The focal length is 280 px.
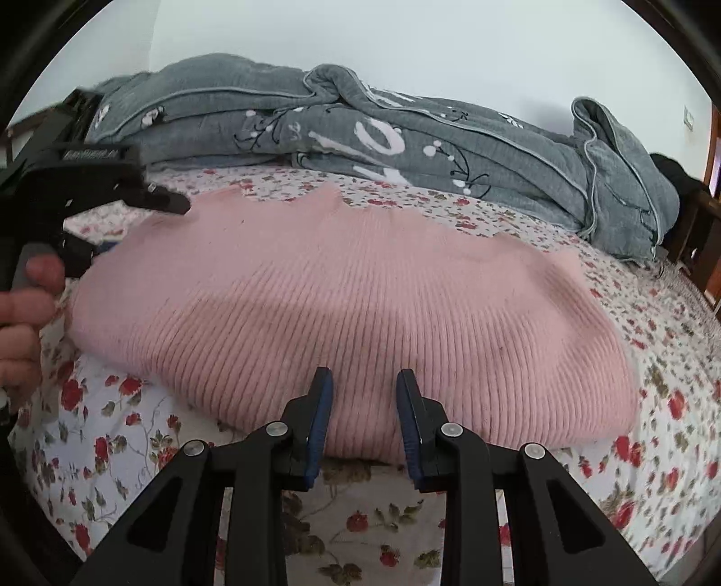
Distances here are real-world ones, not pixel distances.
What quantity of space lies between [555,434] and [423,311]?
0.09 metres

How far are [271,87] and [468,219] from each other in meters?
0.47

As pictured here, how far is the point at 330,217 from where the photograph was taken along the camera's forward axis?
239mm

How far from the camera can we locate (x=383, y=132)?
419mm

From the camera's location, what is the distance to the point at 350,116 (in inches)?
16.29

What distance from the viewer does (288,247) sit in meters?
0.18

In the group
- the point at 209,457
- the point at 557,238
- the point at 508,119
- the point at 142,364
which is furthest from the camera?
the point at 508,119

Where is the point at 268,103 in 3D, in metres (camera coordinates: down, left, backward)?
(-0.398, 0.190, -0.411)

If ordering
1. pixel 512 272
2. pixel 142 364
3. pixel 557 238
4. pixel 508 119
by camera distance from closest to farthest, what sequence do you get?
1. pixel 142 364
2. pixel 512 272
3. pixel 557 238
4. pixel 508 119

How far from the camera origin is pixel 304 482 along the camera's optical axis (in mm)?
63

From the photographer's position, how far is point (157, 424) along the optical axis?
3.64 inches

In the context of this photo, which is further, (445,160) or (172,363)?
(445,160)

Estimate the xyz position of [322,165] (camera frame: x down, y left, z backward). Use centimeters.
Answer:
(-26.0, 7.9, -46.0)

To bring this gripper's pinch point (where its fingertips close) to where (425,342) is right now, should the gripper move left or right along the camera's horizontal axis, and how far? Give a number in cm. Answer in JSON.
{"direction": "right", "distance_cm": 2.6}

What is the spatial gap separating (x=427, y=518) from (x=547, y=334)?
4.17 inches

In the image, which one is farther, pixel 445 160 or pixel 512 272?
pixel 445 160

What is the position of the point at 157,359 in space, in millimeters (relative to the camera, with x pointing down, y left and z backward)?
(23, 94, -97)

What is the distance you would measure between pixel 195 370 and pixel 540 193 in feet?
1.92

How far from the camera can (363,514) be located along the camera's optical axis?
8.3cm

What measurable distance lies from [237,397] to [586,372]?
15.9 centimetres

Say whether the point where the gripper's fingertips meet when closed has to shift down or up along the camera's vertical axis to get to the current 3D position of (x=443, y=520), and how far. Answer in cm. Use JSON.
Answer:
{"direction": "down", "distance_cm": 4.6}

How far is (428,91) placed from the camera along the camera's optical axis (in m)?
0.60

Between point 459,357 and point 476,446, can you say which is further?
point 459,357

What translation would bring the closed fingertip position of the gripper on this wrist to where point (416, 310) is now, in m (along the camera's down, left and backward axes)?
(-0.035, -0.024, -0.012)

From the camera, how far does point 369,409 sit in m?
0.10

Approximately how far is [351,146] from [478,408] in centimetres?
46.6

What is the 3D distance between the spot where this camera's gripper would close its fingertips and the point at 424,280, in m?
0.07
